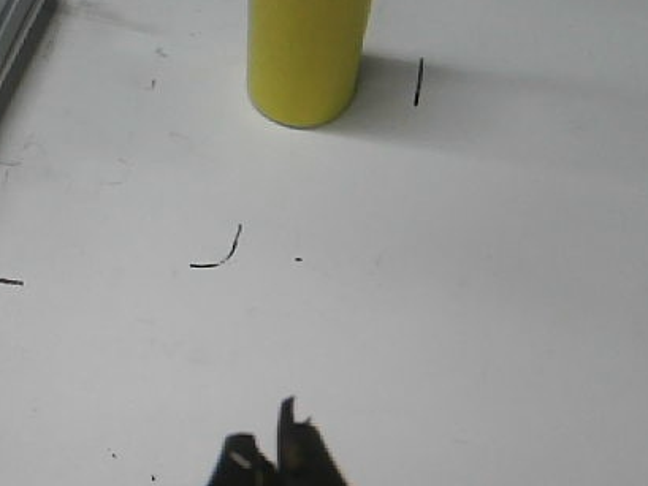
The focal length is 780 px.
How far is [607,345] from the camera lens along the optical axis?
1.327ft

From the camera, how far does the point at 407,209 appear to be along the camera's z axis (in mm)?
437

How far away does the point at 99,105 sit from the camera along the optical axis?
45.1 centimetres

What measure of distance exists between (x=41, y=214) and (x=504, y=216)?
25.2 cm

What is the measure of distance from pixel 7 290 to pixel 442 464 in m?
0.230

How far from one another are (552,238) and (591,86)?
0.118 meters

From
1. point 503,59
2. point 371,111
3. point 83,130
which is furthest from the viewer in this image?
point 503,59

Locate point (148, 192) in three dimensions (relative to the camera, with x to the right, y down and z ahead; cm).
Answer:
(-9.7, -2.8, 42.5)

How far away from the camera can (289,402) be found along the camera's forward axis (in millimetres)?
370

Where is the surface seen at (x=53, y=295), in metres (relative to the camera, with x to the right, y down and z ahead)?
(-0.137, 0.026, 0.386)

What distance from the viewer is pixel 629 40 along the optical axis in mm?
520

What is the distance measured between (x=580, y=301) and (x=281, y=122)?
19.1 cm

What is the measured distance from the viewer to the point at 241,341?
0.385 meters

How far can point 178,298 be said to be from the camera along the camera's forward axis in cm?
39.3

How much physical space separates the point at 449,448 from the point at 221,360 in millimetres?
116

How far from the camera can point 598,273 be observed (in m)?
0.427

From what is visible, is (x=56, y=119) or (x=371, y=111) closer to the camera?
(x=56, y=119)

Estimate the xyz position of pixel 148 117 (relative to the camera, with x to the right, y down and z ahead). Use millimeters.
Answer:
(-102, -73, 451)

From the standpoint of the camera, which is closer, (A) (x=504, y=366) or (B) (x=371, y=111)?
(A) (x=504, y=366)

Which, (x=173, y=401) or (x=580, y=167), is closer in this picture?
(x=173, y=401)

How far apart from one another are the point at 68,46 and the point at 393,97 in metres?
0.199

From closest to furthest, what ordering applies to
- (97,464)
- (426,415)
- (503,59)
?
1. (97,464)
2. (426,415)
3. (503,59)

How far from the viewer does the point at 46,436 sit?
1.145 ft
